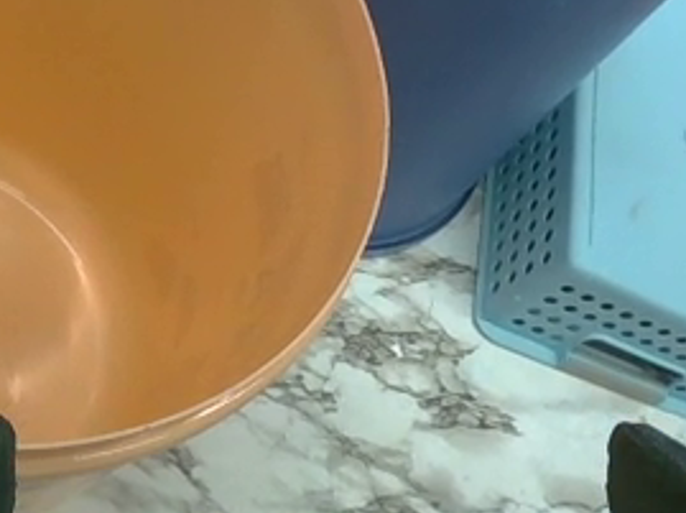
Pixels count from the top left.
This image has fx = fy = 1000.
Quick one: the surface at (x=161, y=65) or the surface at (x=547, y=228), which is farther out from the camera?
The surface at (x=547, y=228)

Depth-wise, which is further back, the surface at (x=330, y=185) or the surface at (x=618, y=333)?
The surface at (x=618, y=333)

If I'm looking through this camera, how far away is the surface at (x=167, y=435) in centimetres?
25.0 centimeters

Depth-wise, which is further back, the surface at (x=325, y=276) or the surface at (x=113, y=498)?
The surface at (x=113, y=498)

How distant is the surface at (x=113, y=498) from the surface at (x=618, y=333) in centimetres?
31.5 centimeters

